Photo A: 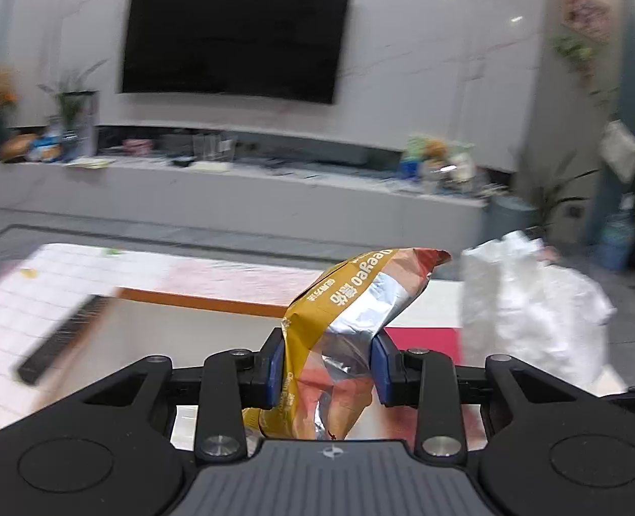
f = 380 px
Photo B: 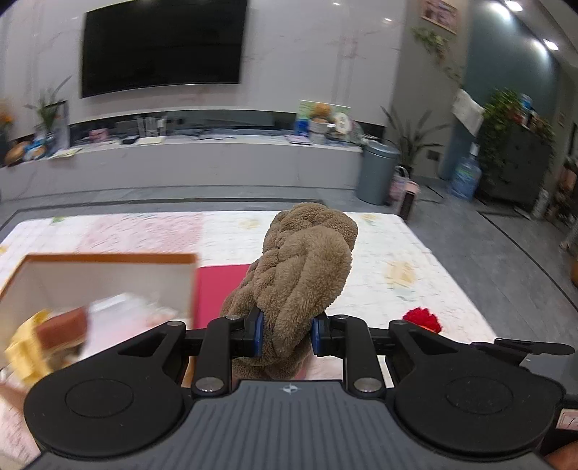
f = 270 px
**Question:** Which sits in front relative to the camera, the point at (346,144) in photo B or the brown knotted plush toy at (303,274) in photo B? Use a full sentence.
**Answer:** Between the brown knotted plush toy at (303,274) in photo B and the point at (346,144) in photo B, the nearer to the camera turns out to be the brown knotted plush toy at (303,274) in photo B.

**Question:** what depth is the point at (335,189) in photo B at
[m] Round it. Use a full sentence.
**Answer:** From where the picture was taken, the point at (335,189) in photo B is about 1.9 m away.

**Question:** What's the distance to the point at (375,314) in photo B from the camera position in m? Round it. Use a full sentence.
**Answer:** The camera is separated from the point at (375,314) in photo B by 0.4 m.

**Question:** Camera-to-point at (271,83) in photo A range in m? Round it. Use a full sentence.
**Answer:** The point at (271,83) in photo A appears at a camera distance of 1.8 m.

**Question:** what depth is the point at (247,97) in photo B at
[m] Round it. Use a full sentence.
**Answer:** The z-distance from the camera to the point at (247,97) in photo B is 1.7 m.

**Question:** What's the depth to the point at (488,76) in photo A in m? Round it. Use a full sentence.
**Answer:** The point at (488,76) in photo A sits 1.8 m from the camera.

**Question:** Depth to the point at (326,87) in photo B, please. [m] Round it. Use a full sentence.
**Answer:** The estimated depth of the point at (326,87) in photo B from the camera is 1.7 m.

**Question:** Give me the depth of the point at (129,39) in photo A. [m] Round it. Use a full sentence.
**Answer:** The estimated depth of the point at (129,39) in photo A from the camera is 1.6 m.

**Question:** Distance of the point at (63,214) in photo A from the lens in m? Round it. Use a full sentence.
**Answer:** From the lens, the point at (63,214) in photo A is about 1.9 m away.

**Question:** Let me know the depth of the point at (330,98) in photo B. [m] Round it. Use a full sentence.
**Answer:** The picture puts the point at (330,98) in photo B at a depth of 1.8 m.

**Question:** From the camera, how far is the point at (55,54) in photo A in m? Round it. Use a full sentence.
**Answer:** The estimated depth of the point at (55,54) in photo A from the camera is 1.7 m.

